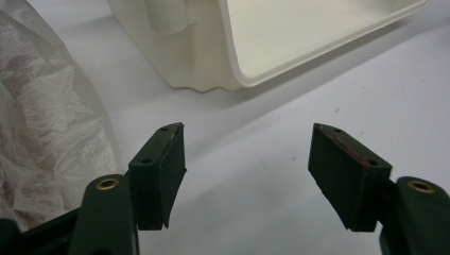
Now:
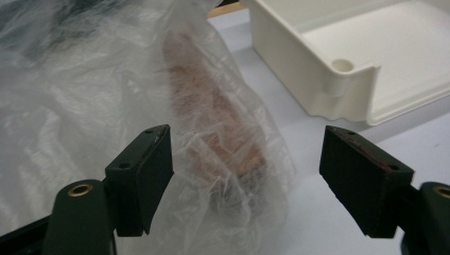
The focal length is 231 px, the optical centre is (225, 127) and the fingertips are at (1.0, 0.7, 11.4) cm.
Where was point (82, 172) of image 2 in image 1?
out of view
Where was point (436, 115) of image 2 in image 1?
[334, 75]
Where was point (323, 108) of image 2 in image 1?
[182, 73]
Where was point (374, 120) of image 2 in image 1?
[247, 77]
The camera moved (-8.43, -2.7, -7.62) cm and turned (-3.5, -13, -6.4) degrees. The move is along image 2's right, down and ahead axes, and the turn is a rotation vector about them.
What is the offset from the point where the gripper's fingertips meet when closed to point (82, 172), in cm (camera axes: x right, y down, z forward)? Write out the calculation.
Match in image 1: out of view, so can't triangulate
Estimated depth ≈ 23.1 cm
Right of the camera = (x - centre x) · depth / focal length = (82 - 225) · 23.1 / 231 = -14.3 cm
Down from the camera = (y - centre y) · depth / focal length = (172 - 127) · 23.1 / 231 = 4.5 cm
From the fingertips = (right, down, depth) - fingertips = (-14.3, 4.5, 23.1) - (1.0, 0.7, 11.4) = (-15.3, 3.8, 11.7) cm
Is that point where the fingertips would close? no
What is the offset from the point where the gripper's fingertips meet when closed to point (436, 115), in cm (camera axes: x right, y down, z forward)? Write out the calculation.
Match in image 1: (334, 75)
Lens distortion: small
With the camera's turn undone = (334, 75) rotated by (3.5, 13, 6.4) degrees = (417, 69)
Disparity in y = 69 - 115 = -46 px
Pixels from centre = 69 - 127 = -58 px
Depth = (focal length · move down - pixels from centre · move ahead) / disparity = (231 · (-2.7) - (-58) · (-7.62)) / (-46) = (-623.7 - 441.96) / (-46) = -1065.66 / (-46) = 23.2 cm
Right of the camera ≈ 21.5 cm
Down from the camera ≈ -1.3 cm
From the fingertips = (right, down, depth) - fingertips = (21.5, -1.3, 23.2) - (1.0, 0.7, 11.4) = (20.5, -2.0, 11.8) cm
Is that point where the fingertips would close? no
